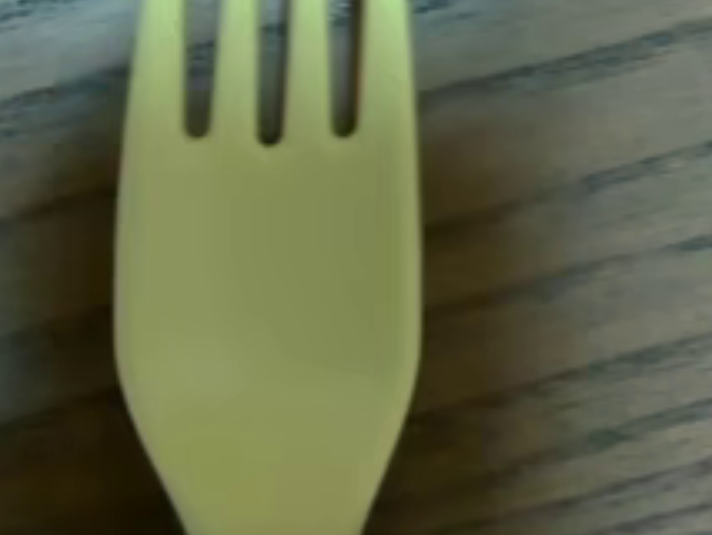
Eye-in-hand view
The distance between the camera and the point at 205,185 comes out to 3.5 inches.
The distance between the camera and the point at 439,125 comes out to 3.8 inches.
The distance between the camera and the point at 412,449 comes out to 3.9 inches.
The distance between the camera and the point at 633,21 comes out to 3.8 inches.
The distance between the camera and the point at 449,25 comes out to 3.7 inches.
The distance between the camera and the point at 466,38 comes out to 3.7 inches.
